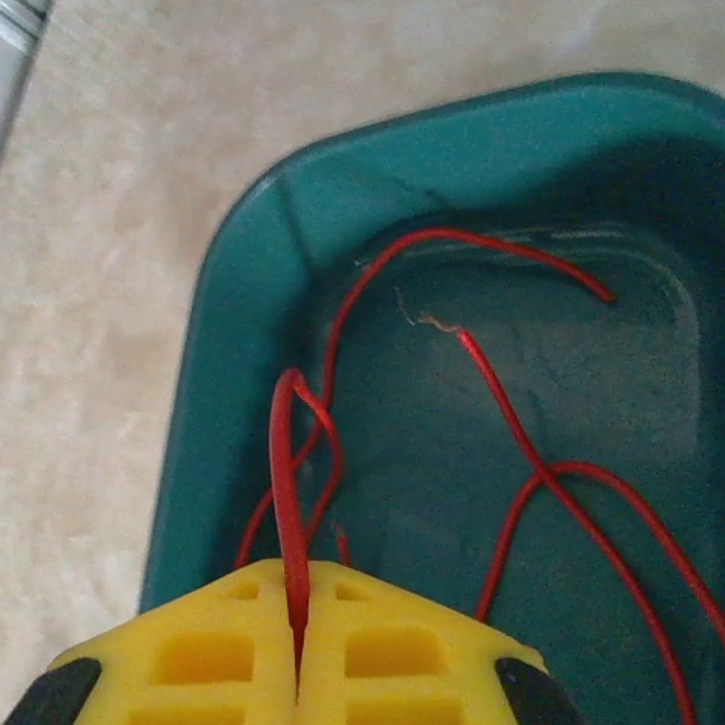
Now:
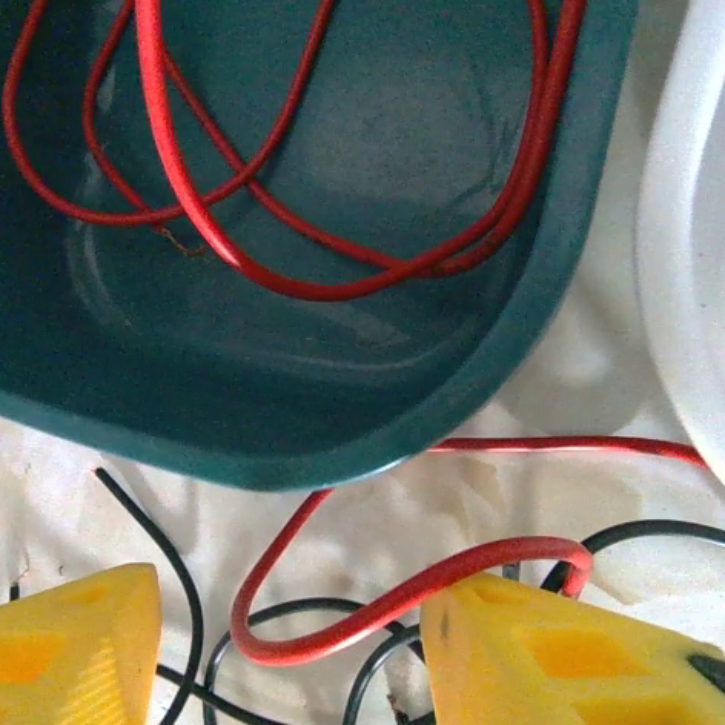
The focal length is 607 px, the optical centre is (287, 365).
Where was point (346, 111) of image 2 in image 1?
hidden
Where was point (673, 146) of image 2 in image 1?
out of view
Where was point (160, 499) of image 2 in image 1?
out of view
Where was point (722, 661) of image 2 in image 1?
on the gripper
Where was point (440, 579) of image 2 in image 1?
on the gripper
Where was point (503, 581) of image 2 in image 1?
on the gripper
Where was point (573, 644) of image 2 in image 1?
on the gripper
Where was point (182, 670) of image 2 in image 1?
out of view
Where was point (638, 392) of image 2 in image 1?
out of view
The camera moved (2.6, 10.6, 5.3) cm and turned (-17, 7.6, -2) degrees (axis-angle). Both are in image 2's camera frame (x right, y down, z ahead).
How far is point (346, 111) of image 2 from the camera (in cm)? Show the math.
Same point in image 1: hidden, so can't triangulate
Estimated depth ≈ 15.6 cm
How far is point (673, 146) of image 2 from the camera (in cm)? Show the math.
Same point in image 1: out of view, so can't triangulate
Estimated depth ≈ 7.0 cm
